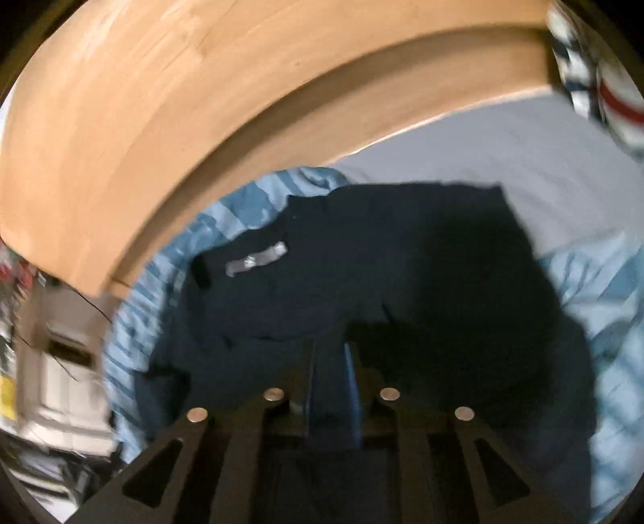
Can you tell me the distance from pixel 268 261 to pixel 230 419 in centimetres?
18.5

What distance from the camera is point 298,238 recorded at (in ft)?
0.770

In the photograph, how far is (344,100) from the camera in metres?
0.228

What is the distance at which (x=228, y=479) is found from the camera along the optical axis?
40 mm

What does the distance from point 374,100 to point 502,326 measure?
262 mm

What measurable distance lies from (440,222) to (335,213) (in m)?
0.098

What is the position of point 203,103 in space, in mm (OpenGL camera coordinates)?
(-120, 176, -188)

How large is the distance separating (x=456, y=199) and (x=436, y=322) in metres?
0.105

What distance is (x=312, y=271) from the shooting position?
0.695 ft

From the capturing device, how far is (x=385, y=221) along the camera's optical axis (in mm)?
201

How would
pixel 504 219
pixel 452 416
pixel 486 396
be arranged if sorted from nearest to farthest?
pixel 452 416 < pixel 486 396 < pixel 504 219

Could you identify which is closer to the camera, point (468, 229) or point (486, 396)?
point (486, 396)

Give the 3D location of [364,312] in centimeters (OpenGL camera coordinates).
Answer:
(3.2, -2.7, -17.7)

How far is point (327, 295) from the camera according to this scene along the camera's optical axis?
198 millimetres

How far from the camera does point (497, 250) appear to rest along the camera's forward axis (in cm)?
14.7

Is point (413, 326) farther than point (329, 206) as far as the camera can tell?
No

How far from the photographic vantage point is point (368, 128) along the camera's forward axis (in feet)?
0.867

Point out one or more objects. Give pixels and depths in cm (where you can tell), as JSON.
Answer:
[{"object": "grey sheet", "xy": [503, 149], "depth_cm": 17.8}, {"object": "dark navy garment", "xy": [402, 262], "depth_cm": 17.6}, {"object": "striped cloth", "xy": [603, 81]}, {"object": "grey label", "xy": [257, 258], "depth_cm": 24.7}]
